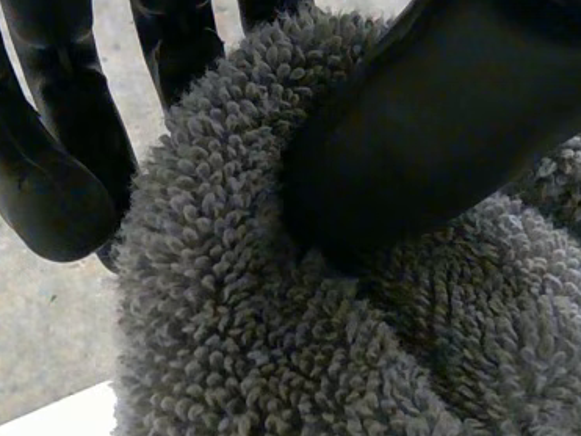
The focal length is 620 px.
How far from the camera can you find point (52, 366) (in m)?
0.59

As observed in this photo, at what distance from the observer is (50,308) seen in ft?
1.93

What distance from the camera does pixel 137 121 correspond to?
61.4cm

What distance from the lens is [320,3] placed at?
0.69 meters

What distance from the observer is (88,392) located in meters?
0.58

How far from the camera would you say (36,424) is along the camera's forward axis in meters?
0.55

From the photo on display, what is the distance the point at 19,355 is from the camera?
576mm

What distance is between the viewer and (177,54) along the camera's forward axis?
0.499 ft
